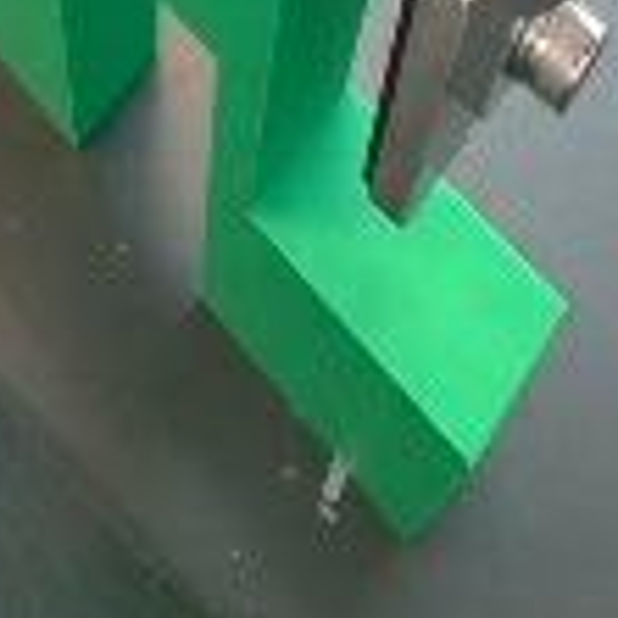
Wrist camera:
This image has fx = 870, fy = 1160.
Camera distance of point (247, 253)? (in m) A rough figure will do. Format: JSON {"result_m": 0.17}
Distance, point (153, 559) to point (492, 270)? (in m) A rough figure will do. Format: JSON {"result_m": 0.08}
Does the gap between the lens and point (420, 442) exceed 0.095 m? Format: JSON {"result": true}
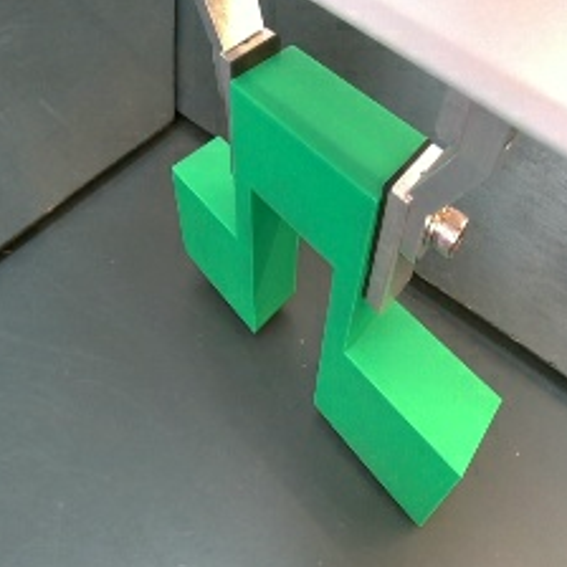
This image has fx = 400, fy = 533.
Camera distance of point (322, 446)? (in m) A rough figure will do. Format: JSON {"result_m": 0.18}
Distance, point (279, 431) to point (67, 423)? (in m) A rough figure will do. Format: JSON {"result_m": 0.10}
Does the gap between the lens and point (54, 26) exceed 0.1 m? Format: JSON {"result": true}
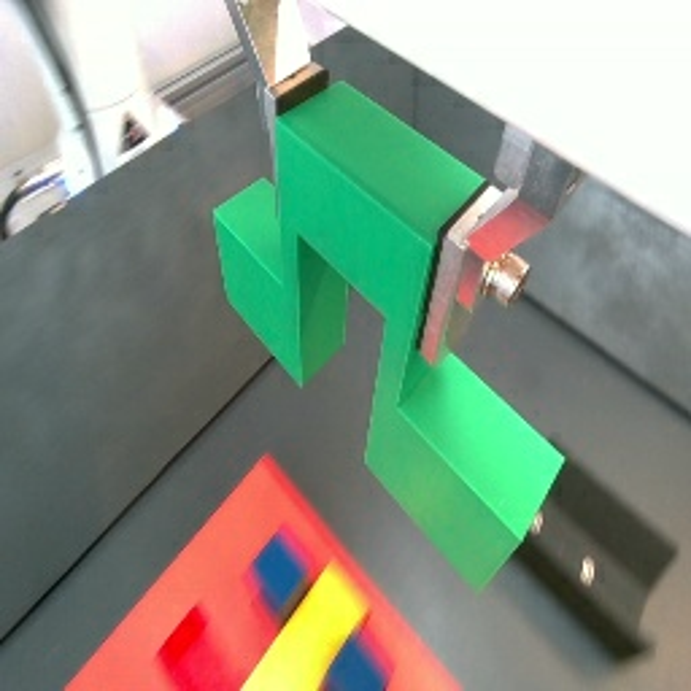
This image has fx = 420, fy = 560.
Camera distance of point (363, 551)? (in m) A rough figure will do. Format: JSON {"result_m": 0.39}
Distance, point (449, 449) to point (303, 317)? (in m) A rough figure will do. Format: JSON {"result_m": 0.07}
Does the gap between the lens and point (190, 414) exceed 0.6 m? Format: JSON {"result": false}
